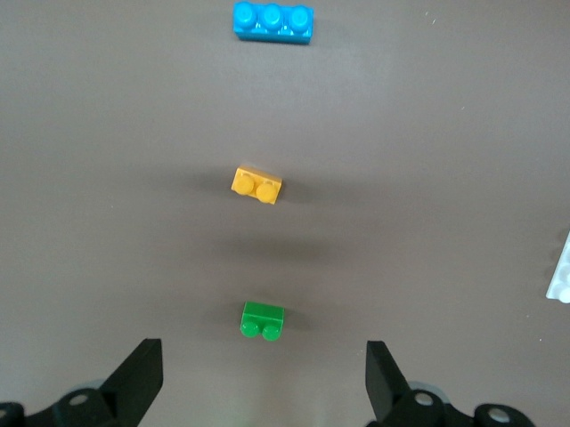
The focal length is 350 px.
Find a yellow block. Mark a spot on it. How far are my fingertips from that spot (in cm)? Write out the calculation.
Where the fingertips would meet: pixel (266, 347), depth ≈ 16.4 cm
Yellow block: pixel (252, 182), depth ≈ 45.5 cm
Forward = object depth - fingertip depth = 45.5 - 16.4 = 29.1 cm
Right of the fingertips ≈ -3.6 cm
Down from the fingertips ≈ -10.8 cm
Straight-line distance = √(forward² + right² + down²) = √(29.1² + (-3.6)² + (-10.8)²) = 31.2 cm
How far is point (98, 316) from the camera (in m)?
0.564
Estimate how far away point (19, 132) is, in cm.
48.2
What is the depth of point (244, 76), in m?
0.461
